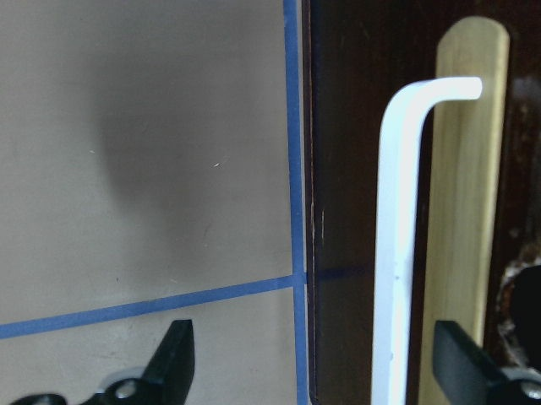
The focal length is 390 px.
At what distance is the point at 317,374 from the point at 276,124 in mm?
204

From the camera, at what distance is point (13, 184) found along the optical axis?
0.241 metres

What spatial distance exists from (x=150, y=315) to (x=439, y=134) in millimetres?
229

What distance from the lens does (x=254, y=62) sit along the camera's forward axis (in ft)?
0.893

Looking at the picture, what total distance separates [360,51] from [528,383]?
0.170 metres

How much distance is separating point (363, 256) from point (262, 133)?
0.115 metres

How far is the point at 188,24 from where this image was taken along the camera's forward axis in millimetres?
254

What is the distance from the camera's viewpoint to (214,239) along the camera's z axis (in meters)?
0.287

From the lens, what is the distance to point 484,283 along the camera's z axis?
5.50 inches

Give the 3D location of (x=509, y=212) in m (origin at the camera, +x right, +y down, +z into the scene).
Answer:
(0.079, 0.003, 0.130)

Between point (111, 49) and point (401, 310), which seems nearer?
point (401, 310)

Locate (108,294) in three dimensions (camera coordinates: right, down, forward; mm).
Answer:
(-114, 62, 271)

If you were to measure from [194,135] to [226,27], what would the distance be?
0.075 meters

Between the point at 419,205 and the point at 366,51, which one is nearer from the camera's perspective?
the point at 419,205

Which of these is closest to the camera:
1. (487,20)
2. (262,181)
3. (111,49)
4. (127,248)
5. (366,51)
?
(487,20)

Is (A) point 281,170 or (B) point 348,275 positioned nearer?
(B) point 348,275

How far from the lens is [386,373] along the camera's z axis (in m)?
0.148

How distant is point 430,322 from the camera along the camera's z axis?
0.167 metres

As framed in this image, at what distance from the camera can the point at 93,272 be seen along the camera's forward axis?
0.871ft

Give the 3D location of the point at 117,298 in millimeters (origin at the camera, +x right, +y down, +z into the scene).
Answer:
(-108, 66, 274)

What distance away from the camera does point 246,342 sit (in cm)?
31.1

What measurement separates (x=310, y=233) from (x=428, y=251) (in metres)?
0.143

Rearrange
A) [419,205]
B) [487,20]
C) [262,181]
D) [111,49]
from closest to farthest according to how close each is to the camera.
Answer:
[487,20] → [419,205] → [111,49] → [262,181]
